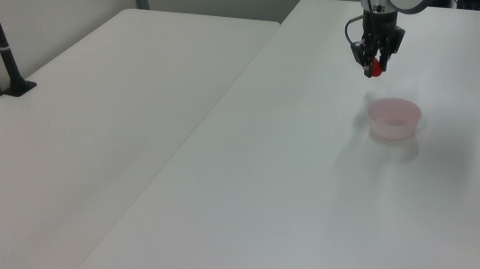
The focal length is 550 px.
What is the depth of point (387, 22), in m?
1.193
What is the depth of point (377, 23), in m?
1.195
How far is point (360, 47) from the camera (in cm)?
122.9
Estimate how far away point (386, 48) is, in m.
1.273
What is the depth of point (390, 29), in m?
1.206
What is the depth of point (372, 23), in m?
1.200
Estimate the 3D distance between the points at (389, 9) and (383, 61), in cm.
17.3
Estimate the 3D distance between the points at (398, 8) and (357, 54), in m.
0.215
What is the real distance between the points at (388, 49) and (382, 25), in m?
0.094
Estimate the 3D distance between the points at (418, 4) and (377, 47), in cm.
23.4
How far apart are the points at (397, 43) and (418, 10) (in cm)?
24.6
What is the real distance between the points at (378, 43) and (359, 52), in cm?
5.1
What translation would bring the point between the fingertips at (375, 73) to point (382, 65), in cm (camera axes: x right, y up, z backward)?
1.7, 1.7, 0.2
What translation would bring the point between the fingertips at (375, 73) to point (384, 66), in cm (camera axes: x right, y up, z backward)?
2.0, 1.4, 0.7
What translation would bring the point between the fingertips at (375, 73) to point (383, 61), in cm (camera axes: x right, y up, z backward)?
1.7, 2.6, 1.2
